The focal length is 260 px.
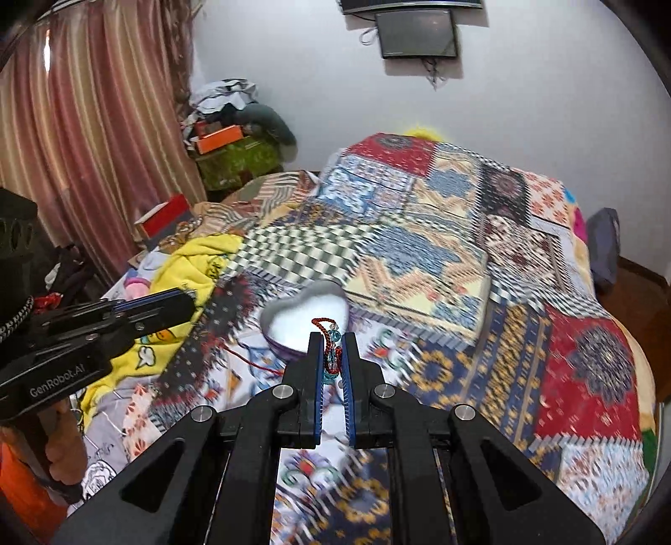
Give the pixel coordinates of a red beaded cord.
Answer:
[329, 348]

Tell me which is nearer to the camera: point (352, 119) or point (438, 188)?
point (438, 188)

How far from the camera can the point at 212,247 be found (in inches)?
21.30

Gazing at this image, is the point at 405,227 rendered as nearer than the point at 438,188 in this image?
Yes

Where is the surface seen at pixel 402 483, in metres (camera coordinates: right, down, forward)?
(0.017, 0.047, 0.044)

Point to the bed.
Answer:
[482, 260]

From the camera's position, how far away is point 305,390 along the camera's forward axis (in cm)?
8.0

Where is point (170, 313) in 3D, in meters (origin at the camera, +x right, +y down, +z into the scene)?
(-0.088, 0.021, 0.127)

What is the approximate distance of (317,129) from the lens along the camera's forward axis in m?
1.490

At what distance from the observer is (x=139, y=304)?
11.9 centimetres

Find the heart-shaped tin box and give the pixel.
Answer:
(305, 318)

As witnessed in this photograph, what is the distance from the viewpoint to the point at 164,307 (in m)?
0.124

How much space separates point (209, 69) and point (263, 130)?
89.7 centimetres

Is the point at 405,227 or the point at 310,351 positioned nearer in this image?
the point at 310,351

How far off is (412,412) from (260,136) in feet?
5.827

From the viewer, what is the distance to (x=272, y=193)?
1067mm

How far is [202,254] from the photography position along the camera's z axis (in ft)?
1.746

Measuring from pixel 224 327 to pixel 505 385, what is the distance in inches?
13.62

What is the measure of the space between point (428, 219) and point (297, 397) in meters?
0.511

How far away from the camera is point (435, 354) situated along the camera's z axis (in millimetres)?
237
